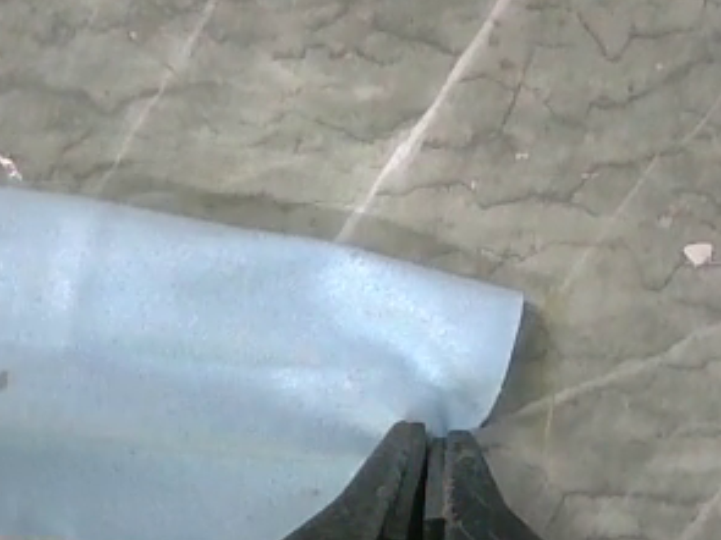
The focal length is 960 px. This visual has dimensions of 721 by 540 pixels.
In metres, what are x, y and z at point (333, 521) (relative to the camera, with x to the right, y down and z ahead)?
(-0.003, 0.027, 0.104)

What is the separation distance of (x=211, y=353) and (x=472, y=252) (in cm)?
4.5

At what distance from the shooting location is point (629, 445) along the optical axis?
152 millimetres

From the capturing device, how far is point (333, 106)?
0.531 feet

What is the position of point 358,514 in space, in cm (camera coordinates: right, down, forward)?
(0.0, 2.7, 10.6)

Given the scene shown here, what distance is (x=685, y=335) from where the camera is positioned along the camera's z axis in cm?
15.1

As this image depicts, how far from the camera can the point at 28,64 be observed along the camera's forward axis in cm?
17.1

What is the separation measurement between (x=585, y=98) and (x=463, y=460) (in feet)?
0.208

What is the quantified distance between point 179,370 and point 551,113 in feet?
0.239

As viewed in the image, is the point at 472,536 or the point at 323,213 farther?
the point at 323,213

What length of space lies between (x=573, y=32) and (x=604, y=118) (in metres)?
0.015

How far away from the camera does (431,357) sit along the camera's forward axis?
0.152 meters

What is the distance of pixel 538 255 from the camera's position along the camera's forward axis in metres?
0.155

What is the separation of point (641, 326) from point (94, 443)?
3.64 inches

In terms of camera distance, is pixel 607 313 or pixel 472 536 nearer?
pixel 472 536

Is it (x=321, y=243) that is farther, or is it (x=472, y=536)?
(x=321, y=243)

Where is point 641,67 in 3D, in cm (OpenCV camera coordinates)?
(4.5, -3.3, 15.3)

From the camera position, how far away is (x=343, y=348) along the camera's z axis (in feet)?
0.506

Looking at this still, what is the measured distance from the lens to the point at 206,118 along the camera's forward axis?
0.166 meters

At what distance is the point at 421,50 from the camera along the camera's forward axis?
0.159 metres

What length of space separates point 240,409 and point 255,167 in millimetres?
40
